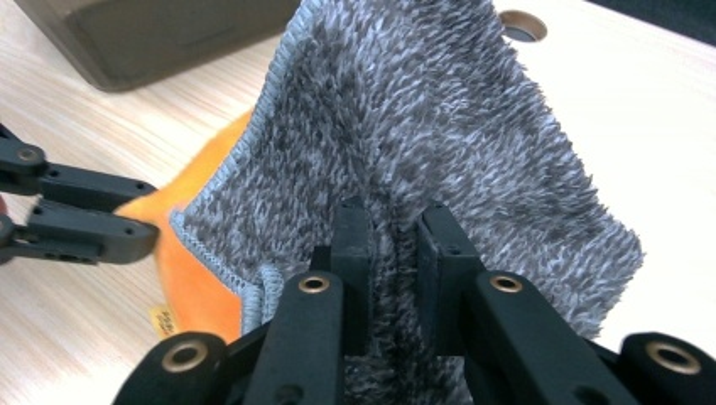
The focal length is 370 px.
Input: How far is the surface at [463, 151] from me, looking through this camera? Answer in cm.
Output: 11.1
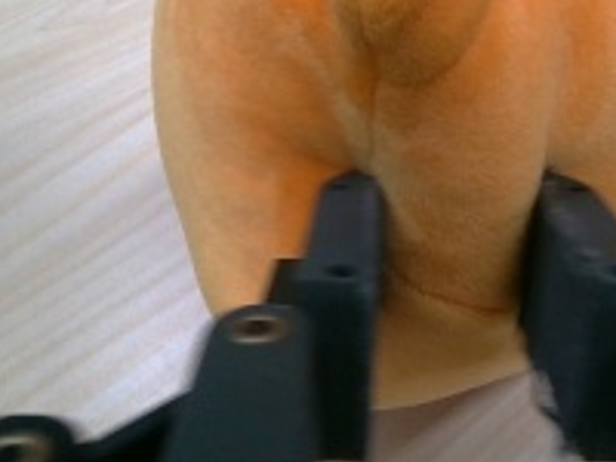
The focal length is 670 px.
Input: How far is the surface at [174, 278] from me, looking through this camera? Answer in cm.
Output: 19.0
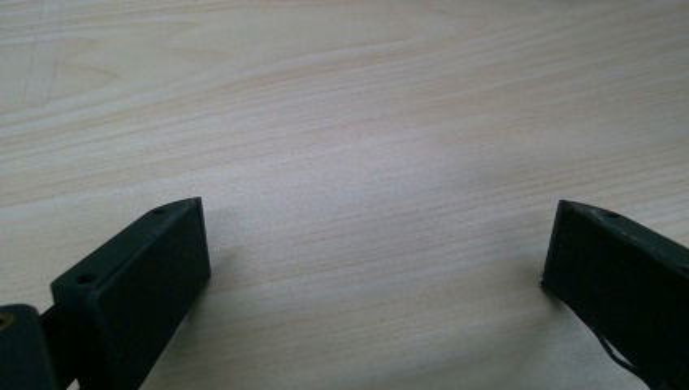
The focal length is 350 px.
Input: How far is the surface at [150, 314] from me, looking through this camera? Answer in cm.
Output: 6.5
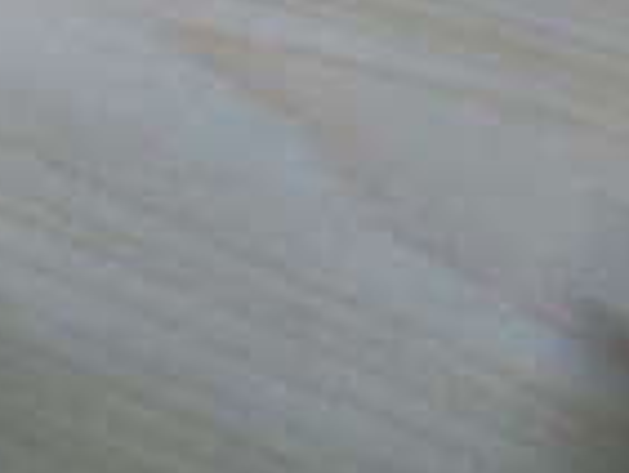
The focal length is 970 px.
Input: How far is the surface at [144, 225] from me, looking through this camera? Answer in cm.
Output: 10.7
